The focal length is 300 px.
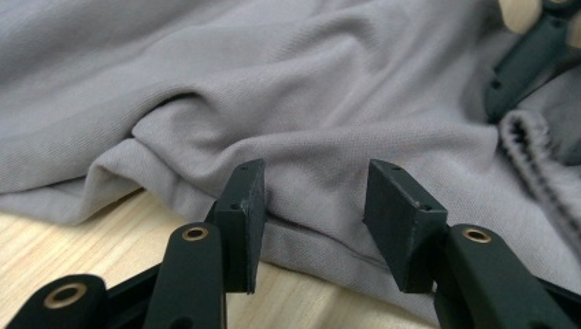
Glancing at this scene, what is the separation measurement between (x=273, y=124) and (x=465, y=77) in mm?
100

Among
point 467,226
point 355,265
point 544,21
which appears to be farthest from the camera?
point 544,21

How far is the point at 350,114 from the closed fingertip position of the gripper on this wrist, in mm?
35

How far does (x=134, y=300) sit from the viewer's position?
59mm

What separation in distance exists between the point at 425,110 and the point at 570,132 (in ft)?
0.169

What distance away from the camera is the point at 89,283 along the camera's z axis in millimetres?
53

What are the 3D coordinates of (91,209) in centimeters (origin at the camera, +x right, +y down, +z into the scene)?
(-7.2, 1.6, 10.6)

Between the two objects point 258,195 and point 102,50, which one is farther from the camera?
point 102,50

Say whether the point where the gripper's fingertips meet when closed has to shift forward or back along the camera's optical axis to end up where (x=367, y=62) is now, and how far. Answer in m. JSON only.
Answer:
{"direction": "forward", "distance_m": 0.025}

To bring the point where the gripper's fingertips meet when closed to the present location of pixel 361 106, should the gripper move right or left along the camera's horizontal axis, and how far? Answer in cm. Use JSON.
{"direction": "right", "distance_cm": 2.1}

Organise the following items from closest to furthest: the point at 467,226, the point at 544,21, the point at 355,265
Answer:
1. the point at 467,226
2. the point at 355,265
3. the point at 544,21

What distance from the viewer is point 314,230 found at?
0.095 m

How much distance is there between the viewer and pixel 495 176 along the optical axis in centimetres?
10.7

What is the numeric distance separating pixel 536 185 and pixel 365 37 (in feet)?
0.299

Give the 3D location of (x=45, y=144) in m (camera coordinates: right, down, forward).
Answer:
(-0.084, -0.007, 0.102)

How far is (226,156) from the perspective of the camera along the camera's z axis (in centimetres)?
10.0

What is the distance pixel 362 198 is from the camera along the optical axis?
100 millimetres

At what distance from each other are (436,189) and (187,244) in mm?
81

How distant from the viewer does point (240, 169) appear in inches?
3.53

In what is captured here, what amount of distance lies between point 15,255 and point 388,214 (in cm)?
12.6

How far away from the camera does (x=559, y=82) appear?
141 mm

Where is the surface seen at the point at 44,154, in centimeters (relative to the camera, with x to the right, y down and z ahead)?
(-8.4, -0.4, 10.1)

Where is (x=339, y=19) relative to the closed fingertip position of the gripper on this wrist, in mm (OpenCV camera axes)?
(12, -73, 21)

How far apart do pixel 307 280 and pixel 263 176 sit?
38 millimetres

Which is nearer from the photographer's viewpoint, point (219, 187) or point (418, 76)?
point (219, 187)

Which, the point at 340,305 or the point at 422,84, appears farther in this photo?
the point at 422,84

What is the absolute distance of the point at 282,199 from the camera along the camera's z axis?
98mm
